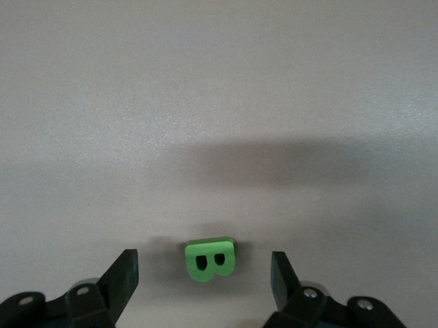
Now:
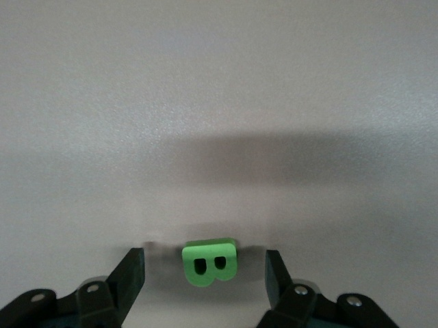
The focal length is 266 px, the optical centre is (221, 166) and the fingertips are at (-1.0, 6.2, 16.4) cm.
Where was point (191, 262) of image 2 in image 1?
[193, 258]
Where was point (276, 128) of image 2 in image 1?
[269, 136]
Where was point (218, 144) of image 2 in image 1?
[217, 152]
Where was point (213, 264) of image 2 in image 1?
[213, 260]
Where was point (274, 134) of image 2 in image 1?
[266, 142]
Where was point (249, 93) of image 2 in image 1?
[244, 106]
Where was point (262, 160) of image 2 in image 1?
[256, 165]
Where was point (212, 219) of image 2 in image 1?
[212, 219]
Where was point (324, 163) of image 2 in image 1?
[313, 167]
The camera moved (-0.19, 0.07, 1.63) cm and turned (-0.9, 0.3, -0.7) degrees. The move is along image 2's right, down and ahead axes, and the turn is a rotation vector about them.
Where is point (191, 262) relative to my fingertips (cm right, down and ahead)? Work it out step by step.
In image 1: (193, 258)
Lens distortion: small
Corrected for the turn = (193, 258) rotated by (0.9, -0.3, 0.7) degrees = (191, 253)
Disparity in y = 253 - 262 = -9 px, too small to triangulate
Estimated depth ≈ 15.2 cm
Right of the camera = (x - centre x) * depth / focal length = (191 - 221) * 15.2 / 266 = -1.7 cm
Down from the camera = (y - centre y) * depth / focal length = (262 - 166) * 15.2 / 266 = 5.5 cm
From the fingertips = (right, down, depth) - fingertips = (-1.7, 5.5, 15.2) - (-1.0, 6.2, 16.4) = (-0.7, -0.7, -1.2) cm
Between the fingers? yes
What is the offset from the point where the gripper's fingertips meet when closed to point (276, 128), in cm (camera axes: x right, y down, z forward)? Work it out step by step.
In image 1: (269, 136)
Lens distortion: small
Corrected for the turn = (269, 136) rotated by (0.9, -0.3, 0.7) degrees = (268, 132)
Disparity in x = 268 - 276 = -8 px, too small to triangulate
Estimated depth ≈ 15.0 cm
Right of the camera = (x - centre x) * depth / focal length = (276 - 221) * 15.0 / 266 = 3.1 cm
Down from the camera = (y - centre y) * depth / focal length = (128 - 166) * 15.0 / 266 = -2.1 cm
From the fingertips = (right, down, depth) - fingertips = (3.1, -2.1, 15.0) - (-1.0, 6.2, 16.4) = (4.1, -8.3, -1.4) cm
Between the fingers? no
